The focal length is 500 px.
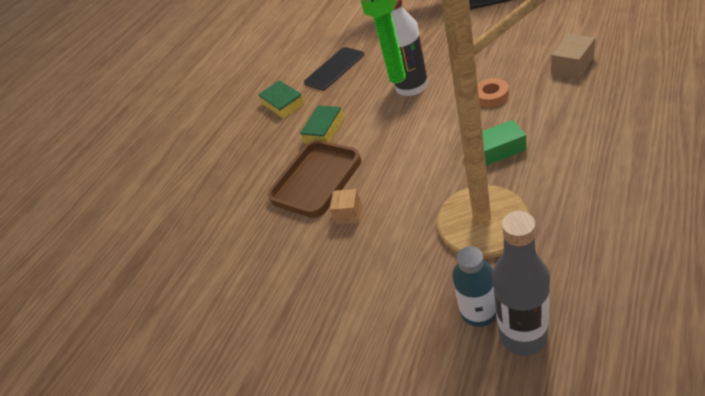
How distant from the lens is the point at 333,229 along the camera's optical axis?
85.0 cm

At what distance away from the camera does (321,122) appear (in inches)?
39.65

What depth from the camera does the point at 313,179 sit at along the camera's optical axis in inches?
37.09

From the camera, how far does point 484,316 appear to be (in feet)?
2.13

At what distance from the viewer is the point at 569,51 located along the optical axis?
0.93 metres

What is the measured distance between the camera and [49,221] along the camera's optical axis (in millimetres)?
1081

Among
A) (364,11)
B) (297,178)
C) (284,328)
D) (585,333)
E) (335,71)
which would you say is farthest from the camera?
(335,71)

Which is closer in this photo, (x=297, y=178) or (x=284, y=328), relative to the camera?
(x=284, y=328)

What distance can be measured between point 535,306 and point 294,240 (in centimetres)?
43.5

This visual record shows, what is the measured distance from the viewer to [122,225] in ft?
3.30

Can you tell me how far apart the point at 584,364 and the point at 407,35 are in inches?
24.87

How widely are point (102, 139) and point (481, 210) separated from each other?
0.97 m

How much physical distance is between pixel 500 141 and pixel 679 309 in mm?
353

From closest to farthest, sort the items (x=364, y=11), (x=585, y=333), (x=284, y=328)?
(x=364, y=11)
(x=585, y=333)
(x=284, y=328)

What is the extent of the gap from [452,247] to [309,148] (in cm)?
38.0

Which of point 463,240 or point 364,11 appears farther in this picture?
point 463,240

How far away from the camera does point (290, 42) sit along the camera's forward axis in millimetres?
1322

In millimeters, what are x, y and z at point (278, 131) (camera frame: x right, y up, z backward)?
(-157, 142, -1076)

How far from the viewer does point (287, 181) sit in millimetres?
957

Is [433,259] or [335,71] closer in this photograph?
[433,259]

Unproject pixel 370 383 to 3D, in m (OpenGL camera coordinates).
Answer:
(0.024, -0.243, -0.656)

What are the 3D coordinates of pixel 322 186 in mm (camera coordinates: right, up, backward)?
(-54, 21, -923)

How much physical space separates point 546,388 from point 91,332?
70.9 centimetres
